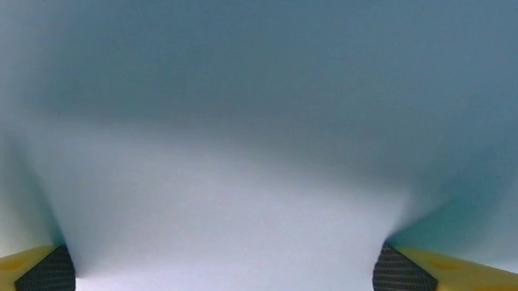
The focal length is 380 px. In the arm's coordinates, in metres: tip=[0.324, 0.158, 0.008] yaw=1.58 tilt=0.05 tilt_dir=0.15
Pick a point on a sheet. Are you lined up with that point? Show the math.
Sheet: at (217, 131)
Spot straight below the gripper: (224, 260)
Gap right in the image ≈ -0.001 m
Gap up in the image ≈ 0.038 m
Image right, in the arm's axes = (cos(yaw), sin(yaw)) = (cos(1.58), sin(1.58)) = (-0.009, 1.000)
Image up, in the arm's axes = (-sin(yaw), cos(yaw)) = (-1.000, -0.009)
Move = gap right × image right + gap up × image up = -0.001 × (-0.009, 1.000) + 0.038 × (-1.000, -0.009) = (-0.038, -0.001) m
Goal = tip + move = (0.324, 0.158) + (-0.038, -0.001) = (0.286, 0.157) m
Distance to move = √((-0.038)² + (-0.001)²) = 0.038 m
Lined up (within 0.02 m)? 0.038 ≥ 0.02, so no
